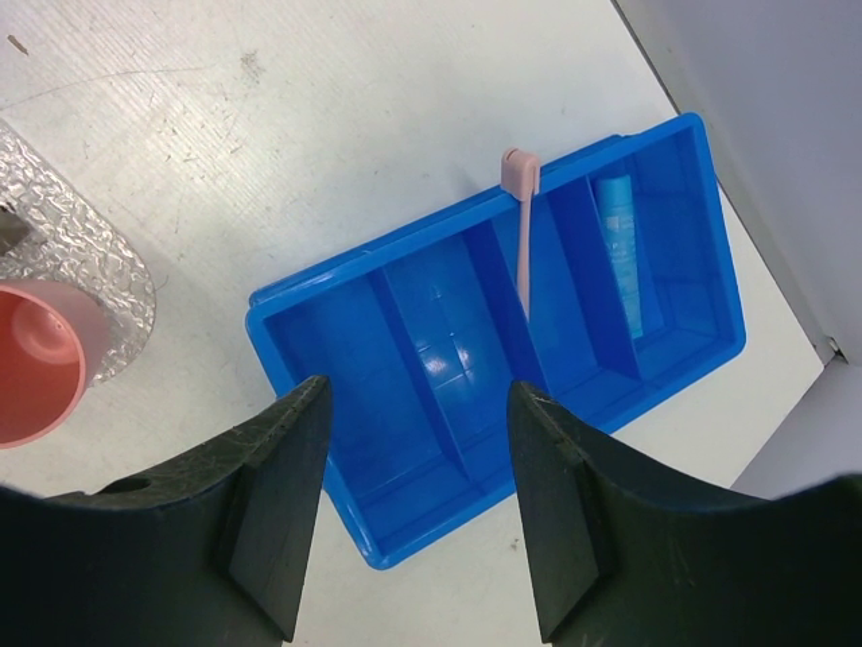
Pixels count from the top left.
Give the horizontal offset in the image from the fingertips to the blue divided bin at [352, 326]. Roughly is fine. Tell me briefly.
Should be 5 centimetres left.
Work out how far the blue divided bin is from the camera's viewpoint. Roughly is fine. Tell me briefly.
Somewhere near 40 centimetres.
